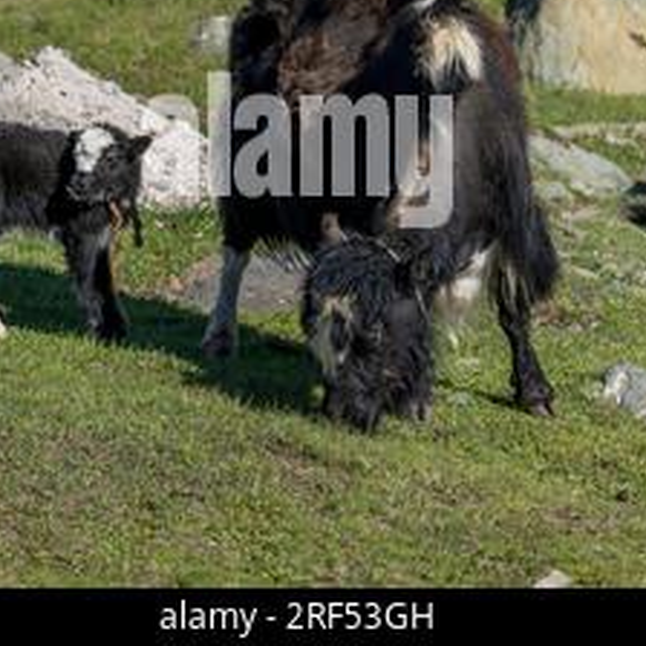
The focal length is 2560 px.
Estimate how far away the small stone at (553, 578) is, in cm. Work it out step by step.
Edge pixels: (532, 582), (575, 582)
Actual size ≈ 19.3 cm
Size in the image = 575 - 532 = 43 px
Distance from the camera = focal length × actual size / size in the image = 2560 × 19.3 / 43 = 1149.0 cm
